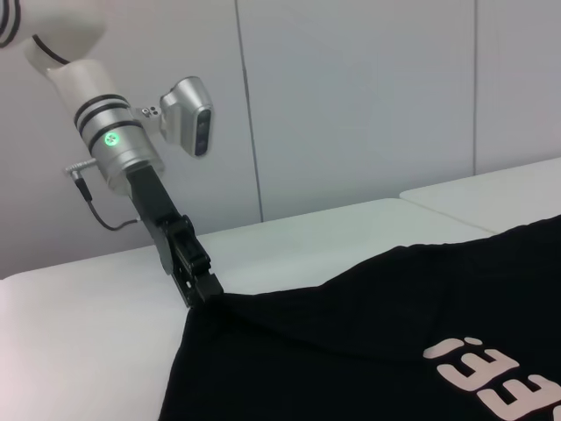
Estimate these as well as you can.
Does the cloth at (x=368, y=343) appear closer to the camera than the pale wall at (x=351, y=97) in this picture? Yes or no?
yes
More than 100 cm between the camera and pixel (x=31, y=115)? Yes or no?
no
